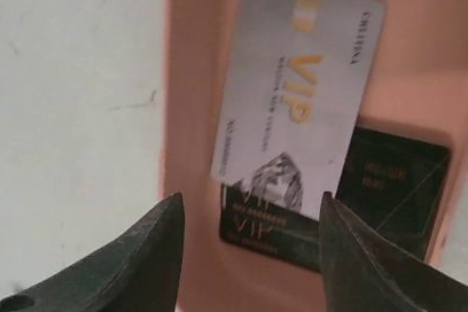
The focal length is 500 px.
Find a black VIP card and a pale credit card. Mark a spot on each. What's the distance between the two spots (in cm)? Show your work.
Black VIP card: at (395, 171), depth ≈ 17.9 cm
Pale credit card: at (306, 25), depth ≈ 17.7 cm
Gap in the image plane ≈ 6.1 cm
Depth gap = 17.9 - 17.7 = 0.2 cm
Total distance = sqrt(gap in the image plane^2 + depth gap^2) = sqrt(6.1^2 + 0.2^2) = 6.1 cm
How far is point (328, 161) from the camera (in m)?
0.188
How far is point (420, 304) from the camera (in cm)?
7.4
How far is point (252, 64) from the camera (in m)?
0.191
